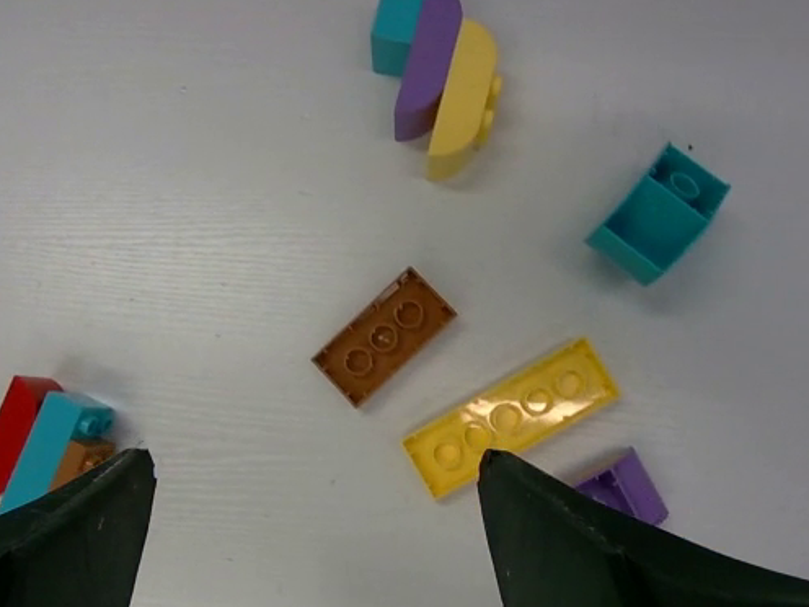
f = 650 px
From the camera, which is not to the right of the other, the brown lego at 362,356 or the teal lego at 674,201?

The brown lego.

If a visual-servo error is the teal lego at 674,201's pixel position minus the brown lego at 362,356's, does the x part of that error point right or left?

Right.

With the picture turned half a revolution, where would the gripper lie relative to the purple brick at 439,22, left or right?

Right.

To close the sideways distance to the purple brick at 439,22, should the arm shift left or right as seen by the wrist camera?

Right.

